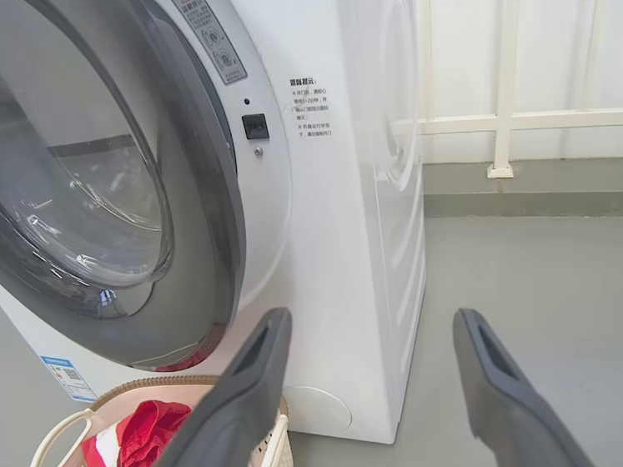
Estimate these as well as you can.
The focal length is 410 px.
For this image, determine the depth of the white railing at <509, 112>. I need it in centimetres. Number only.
95.4
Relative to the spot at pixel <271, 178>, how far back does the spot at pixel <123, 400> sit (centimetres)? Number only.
17.3
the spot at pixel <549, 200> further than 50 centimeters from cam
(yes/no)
Yes
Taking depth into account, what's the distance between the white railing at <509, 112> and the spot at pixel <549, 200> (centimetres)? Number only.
23.4
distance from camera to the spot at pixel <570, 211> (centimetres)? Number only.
93.1
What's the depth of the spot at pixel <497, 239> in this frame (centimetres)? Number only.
94.4
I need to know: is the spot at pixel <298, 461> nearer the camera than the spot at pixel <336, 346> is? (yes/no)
No
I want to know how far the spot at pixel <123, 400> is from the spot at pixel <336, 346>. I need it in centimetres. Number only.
31.5
